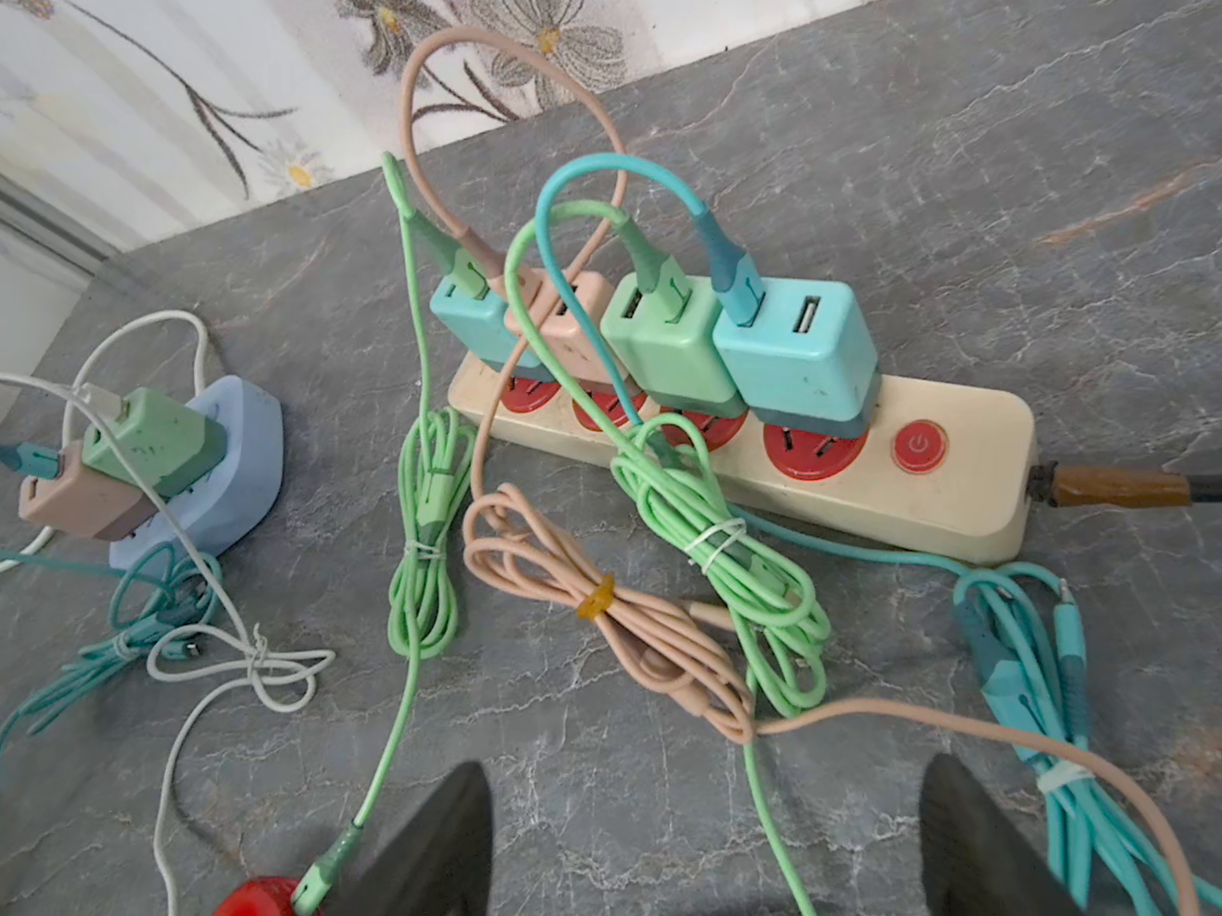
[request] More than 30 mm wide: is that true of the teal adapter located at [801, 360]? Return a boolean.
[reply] true
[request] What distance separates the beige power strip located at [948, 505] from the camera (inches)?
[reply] 7.9 in
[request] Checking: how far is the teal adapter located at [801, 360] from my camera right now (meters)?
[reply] 0.187 m
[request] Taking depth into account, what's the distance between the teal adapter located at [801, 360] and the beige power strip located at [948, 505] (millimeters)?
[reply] 61 mm
